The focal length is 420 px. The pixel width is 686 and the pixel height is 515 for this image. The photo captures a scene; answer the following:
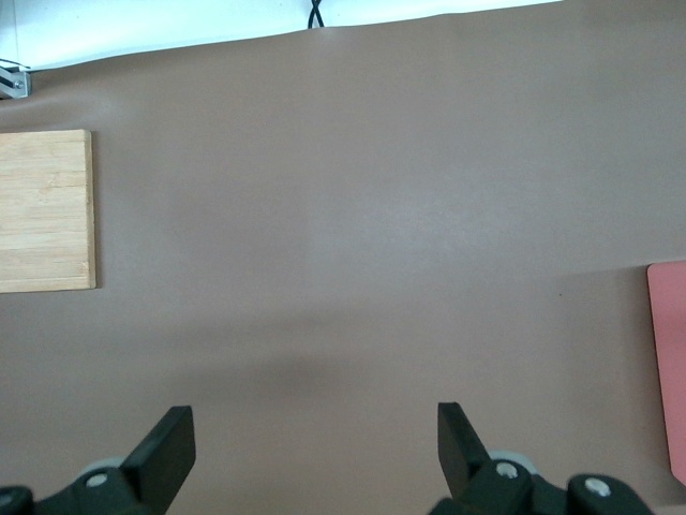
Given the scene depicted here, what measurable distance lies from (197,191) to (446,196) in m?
0.368

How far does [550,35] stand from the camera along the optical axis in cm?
59.7

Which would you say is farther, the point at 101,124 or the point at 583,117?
the point at 101,124

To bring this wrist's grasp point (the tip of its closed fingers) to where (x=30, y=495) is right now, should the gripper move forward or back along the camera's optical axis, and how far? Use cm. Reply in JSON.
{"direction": "back", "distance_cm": 6.0}

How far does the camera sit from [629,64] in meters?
0.590

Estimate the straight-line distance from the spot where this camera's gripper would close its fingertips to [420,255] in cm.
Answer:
45.7

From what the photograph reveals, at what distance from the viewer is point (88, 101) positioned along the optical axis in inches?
24.90

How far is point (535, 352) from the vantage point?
0.588 meters

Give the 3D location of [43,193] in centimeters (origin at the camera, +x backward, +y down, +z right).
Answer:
(-61.4, -9.8, -45.2)

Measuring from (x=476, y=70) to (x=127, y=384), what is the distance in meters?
0.697

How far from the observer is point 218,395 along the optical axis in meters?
0.611

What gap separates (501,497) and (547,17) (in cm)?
69.6

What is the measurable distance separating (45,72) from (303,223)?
1.541 ft

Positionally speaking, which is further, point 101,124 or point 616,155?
point 101,124

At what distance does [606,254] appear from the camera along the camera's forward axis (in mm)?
586

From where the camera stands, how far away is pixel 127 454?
615mm

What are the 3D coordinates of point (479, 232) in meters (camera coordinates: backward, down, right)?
(-0.597, -0.039, 0.193)

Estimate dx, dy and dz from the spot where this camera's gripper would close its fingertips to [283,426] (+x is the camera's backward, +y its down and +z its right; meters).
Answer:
(-0.442, 0.185, -0.080)

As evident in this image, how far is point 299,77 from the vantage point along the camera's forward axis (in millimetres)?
616

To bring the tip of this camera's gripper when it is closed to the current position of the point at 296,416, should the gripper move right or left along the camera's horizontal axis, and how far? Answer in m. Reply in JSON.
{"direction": "left", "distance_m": 0.061}

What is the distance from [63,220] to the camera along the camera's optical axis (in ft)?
2.005

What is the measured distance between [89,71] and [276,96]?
0.295 m

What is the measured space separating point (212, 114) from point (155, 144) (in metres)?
0.098

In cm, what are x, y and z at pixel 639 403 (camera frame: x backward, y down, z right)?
(-57.9, 20.4, 41.4)
